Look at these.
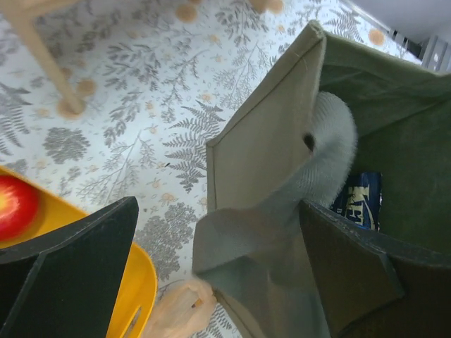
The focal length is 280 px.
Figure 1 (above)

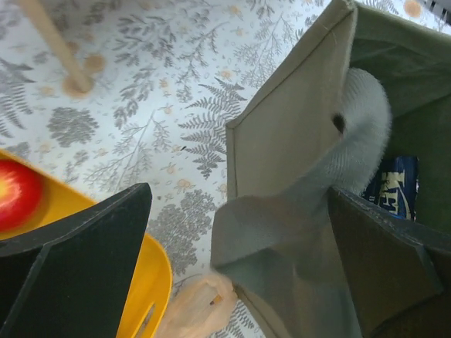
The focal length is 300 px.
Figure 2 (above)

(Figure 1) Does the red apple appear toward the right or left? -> Left.
